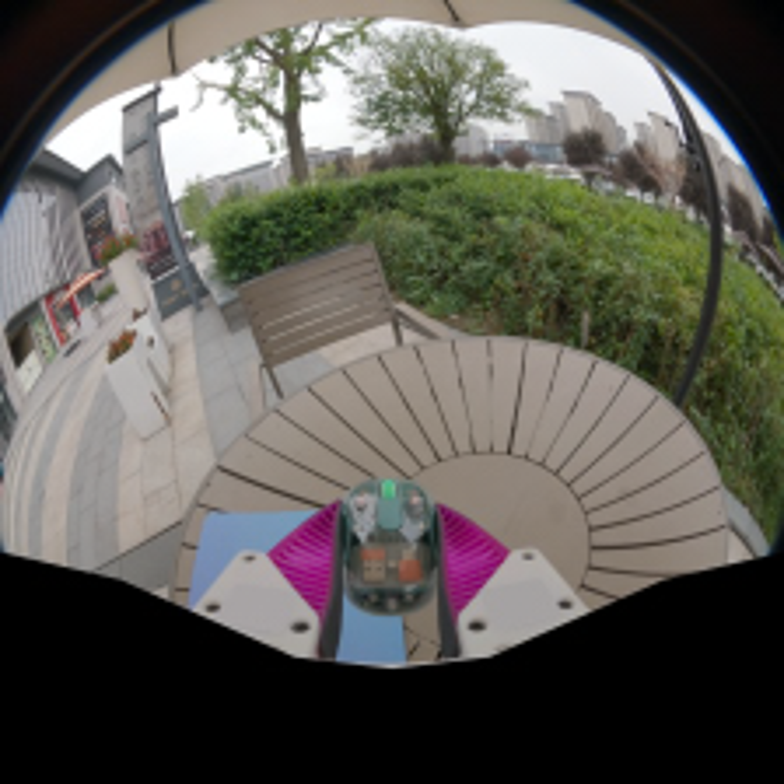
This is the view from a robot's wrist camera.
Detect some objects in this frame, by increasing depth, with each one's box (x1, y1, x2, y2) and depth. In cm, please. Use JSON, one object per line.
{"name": "blue mat", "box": [189, 511, 406, 665], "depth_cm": 21.9}
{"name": "brown slatted chair", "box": [238, 245, 448, 399], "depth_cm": 97.4}
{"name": "white planter", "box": [105, 336, 172, 438], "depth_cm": 156.2}
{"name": "white planter", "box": [126, 312, 172, 392], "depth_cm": 210.6}
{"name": "tree", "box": [182, 178, 214, 234], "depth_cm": 343.9}
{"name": "tree", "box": [504, 147, 532, 168], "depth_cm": 429.2}

